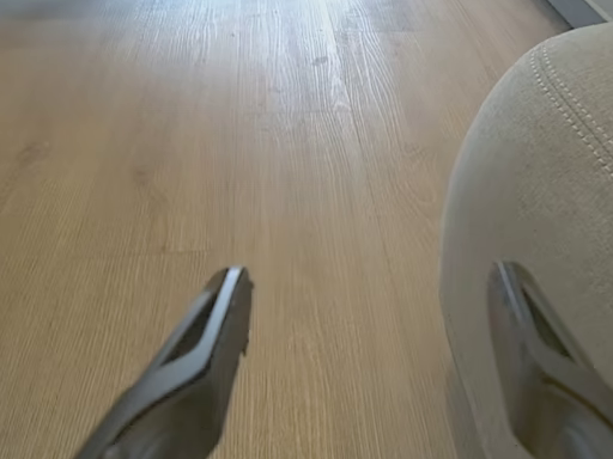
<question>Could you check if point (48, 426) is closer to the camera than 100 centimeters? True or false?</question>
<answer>True.</answer>
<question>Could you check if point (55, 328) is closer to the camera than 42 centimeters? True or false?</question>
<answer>False.</answer>
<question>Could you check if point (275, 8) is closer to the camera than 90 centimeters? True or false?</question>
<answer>False.</answer>
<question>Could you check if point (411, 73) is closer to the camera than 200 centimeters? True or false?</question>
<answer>True.</answer>
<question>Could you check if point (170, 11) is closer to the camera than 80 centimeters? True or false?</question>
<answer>False.</answer>
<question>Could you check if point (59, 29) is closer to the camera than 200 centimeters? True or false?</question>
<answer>True.</answer>
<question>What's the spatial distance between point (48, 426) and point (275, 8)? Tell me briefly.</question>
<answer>Straight line: 92.3 centimeters.</answer>
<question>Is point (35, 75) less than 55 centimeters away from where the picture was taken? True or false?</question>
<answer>False.</answer>
